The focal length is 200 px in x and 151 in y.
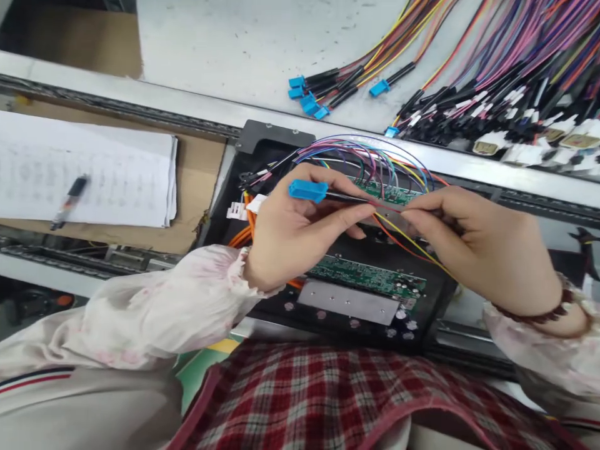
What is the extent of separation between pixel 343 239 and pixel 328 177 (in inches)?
5.47

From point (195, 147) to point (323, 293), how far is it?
0.40 m

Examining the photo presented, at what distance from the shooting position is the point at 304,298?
22.5 cm

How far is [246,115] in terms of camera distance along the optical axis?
0.840 ft

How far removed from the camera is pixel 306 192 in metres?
0.12

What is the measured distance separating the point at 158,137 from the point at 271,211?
0.38 m

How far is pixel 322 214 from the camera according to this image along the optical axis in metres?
0.17

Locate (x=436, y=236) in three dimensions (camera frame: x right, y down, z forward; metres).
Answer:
(0.100, 0.011, 0.131)

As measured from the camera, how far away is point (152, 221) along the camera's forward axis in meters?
0.40

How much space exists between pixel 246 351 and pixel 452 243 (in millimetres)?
272

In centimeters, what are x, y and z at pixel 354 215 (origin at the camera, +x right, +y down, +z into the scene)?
(4.3, -1.0, 14.5)

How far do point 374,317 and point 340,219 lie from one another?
6.62 inches

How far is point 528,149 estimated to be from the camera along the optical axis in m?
0.19

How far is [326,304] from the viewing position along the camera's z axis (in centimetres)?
22.1

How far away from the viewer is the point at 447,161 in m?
0.21

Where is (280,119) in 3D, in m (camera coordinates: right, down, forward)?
(-0.022, -0.175, 0.249)

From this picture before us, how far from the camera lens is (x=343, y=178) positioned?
130 millimetres
